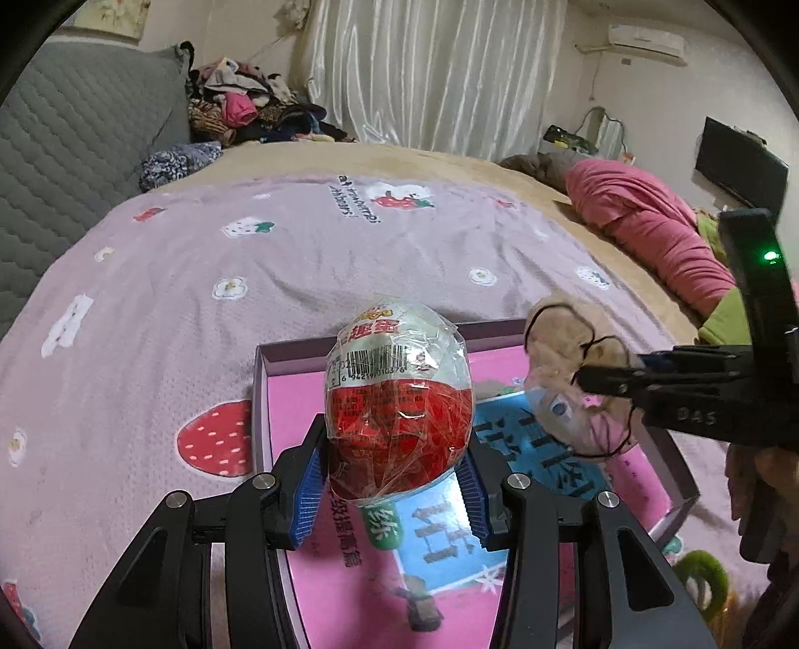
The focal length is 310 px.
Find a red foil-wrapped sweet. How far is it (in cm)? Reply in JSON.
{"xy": [398, 393], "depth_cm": 8.7}
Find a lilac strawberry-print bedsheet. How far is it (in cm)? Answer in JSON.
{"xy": [143, 332], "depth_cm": 20.8}
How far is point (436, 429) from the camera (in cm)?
8.7
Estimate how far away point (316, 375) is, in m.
0.216
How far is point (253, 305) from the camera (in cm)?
25.2
